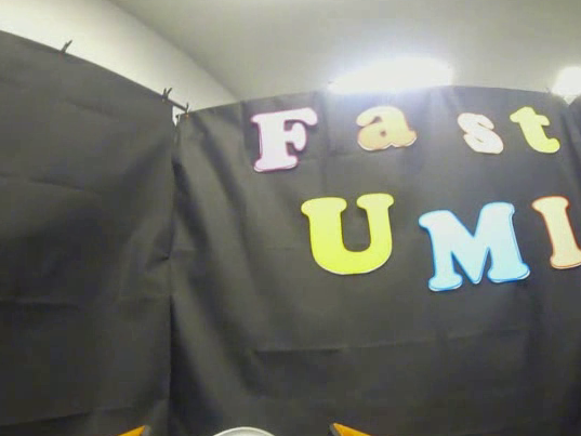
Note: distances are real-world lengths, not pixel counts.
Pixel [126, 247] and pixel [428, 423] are 114.6 centimeters apart.
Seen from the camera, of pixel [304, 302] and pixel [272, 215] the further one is pixel [272, 215].
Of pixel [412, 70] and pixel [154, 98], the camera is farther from pixel [412, 70].
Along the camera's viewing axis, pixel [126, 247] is 103.0 centimeters out.
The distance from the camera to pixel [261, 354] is 103.3 centimeters.
